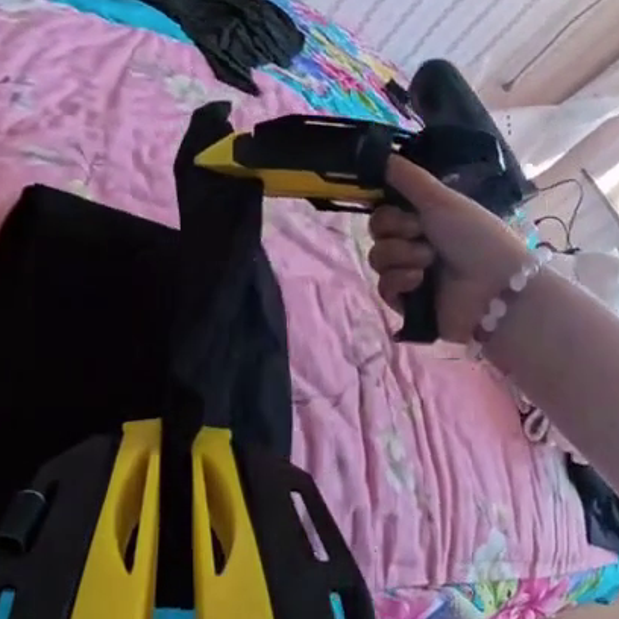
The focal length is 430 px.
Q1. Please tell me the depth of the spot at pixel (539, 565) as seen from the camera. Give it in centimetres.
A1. About 59.9 cm.

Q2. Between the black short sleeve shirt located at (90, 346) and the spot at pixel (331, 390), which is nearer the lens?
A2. The black short sleeve shirt located at (90, 346).

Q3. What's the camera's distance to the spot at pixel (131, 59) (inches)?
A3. About 24.5 in.

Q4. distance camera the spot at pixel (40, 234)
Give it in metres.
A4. About 0.316 m.

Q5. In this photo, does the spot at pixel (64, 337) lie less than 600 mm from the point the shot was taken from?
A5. Yes.

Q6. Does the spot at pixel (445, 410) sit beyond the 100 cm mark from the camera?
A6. No.

